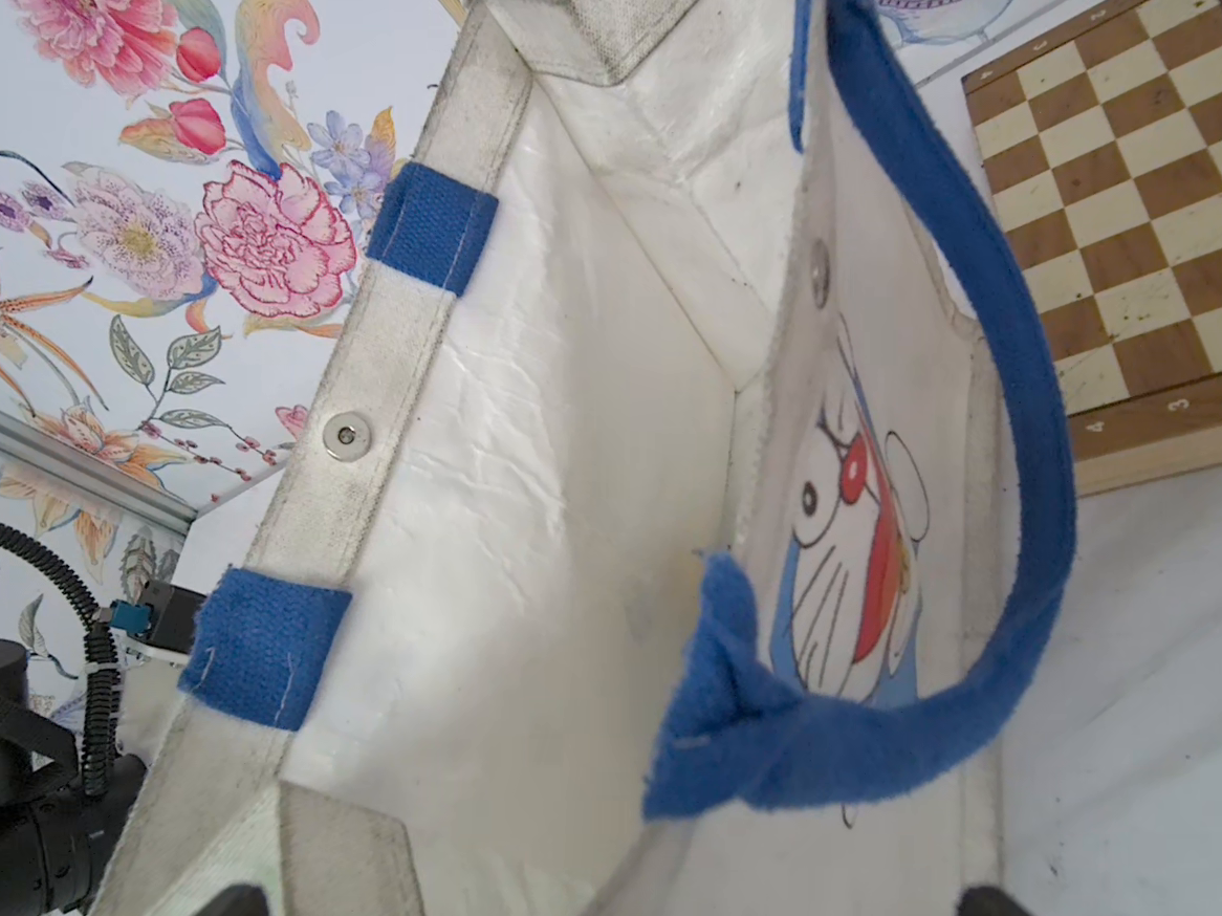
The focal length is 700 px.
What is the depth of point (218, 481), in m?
0.879
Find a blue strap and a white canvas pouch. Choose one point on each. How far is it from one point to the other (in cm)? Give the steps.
Blue strap: at (431, 227), depth ≈ 24.6 cm
White canvas pouch: at (703, 205), depth ≈ 26.9 cm
Offset across the image ≈ 10.0 cm
Depth offset = 26.9 − 24.6 = 2.3 cm
Total distance = √(offset across the image² + depth offset²) = √(10.0² + 2.3²) = 10.3 cm
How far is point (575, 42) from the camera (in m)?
0.228
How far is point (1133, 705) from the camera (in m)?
0.254
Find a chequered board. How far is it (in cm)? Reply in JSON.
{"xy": [1199, 258], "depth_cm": 27.4}
